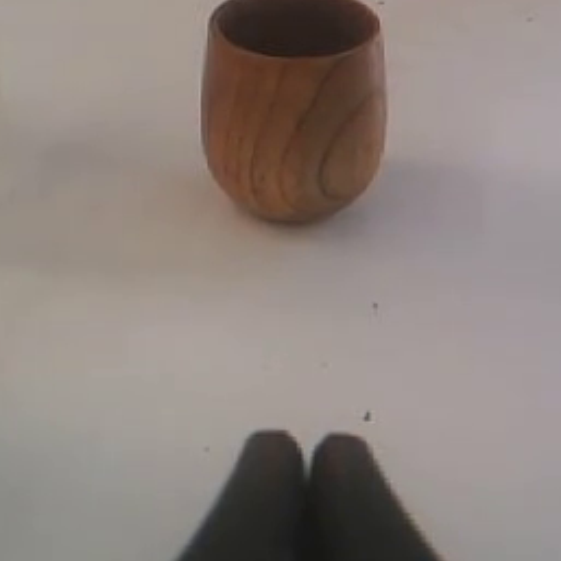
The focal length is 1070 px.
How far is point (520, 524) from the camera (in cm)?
31.8
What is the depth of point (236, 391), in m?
0.363
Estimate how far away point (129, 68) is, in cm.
56.1
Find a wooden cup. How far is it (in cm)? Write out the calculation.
Location: (293, 105)
Edge pixels: (201, 105), (387, 105)
Span in pixels = 387 - 201 = 186 px
Actual span ≈ 7.3 cm
Depth = focal length · actual span / span in pixels = 1070 · 7.3 / 186 = 42.0 cm
